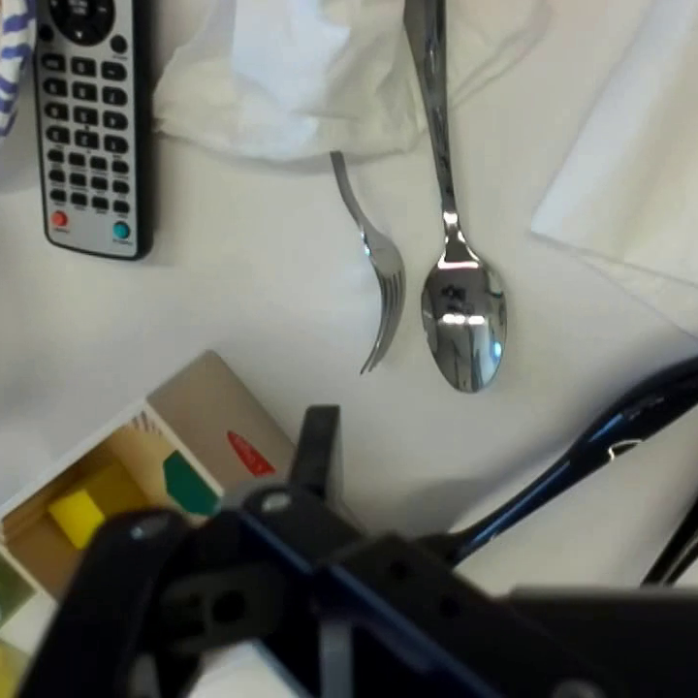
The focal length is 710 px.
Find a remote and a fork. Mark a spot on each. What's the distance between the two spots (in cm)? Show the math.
Remote: pixel (92, 54), depth ≈ 29.8 cm
Fork: pixel (380, 248), depth ≈ 31.5 cm
Difference in the image plane ≈ 14.3 cm
Depth difference = 31.5 − 29.8 = 1.7 cm
Total distance = √(difference in the image plane² + depth difference²) = √(14.3² + 1.7²) = 14.4 cm
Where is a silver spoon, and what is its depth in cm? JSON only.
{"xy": [462, 292], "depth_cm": 31.6}
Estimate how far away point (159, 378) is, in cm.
36.7
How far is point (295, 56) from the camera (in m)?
0.29
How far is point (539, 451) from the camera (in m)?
0.34
